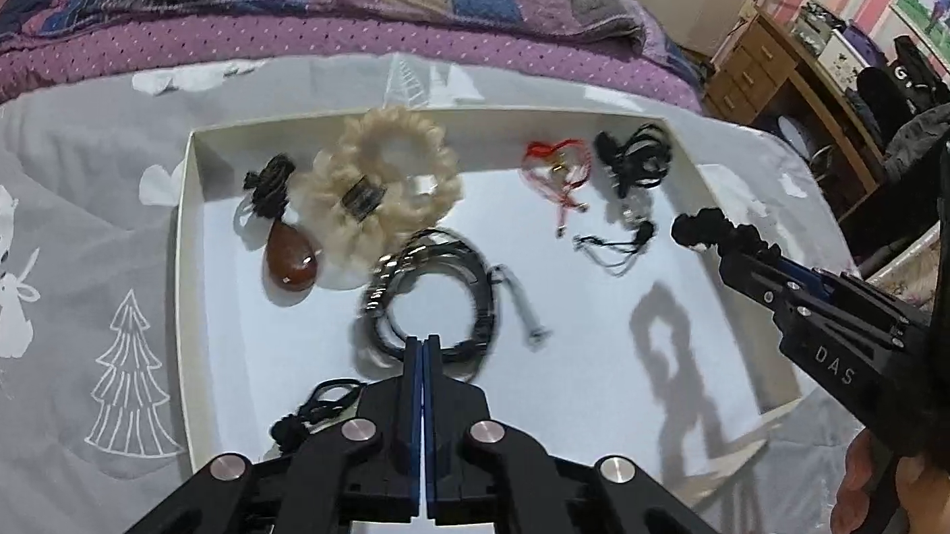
If the robot must push one through a tight opening, which is the safer choice, the cream scrunchie or the brown pendant?
the brown pendant
If one were laid flat on top of the other, which could completely hide the other from above, the cream scrunchie or the brown pendant?
the cream scrunchie
